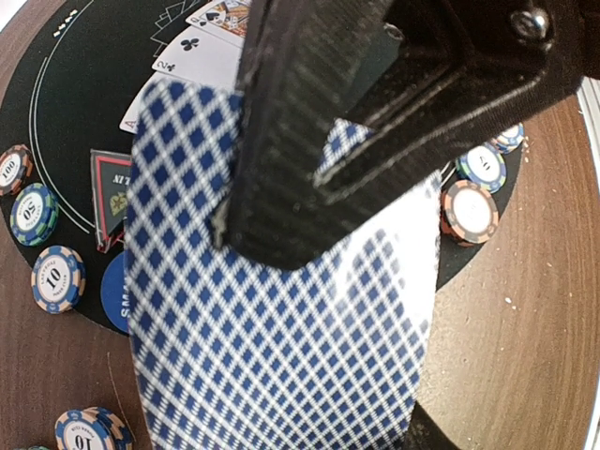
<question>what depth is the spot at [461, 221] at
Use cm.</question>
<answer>16.9cm.</answer>
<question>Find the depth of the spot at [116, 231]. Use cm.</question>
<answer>16.1cm.</answer>
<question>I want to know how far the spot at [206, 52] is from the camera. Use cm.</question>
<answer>19.7cm.</answer>
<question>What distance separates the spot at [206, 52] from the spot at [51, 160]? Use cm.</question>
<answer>13.9cm.</answer>
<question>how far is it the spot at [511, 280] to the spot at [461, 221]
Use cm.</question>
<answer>6.1cm.</answer>
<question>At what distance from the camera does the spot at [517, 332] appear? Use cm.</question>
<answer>17.2cm.</answer>
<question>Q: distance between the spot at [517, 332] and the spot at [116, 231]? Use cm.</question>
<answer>25.9cm.</answer>
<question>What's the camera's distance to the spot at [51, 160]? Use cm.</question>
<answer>17.0cm.</answer>
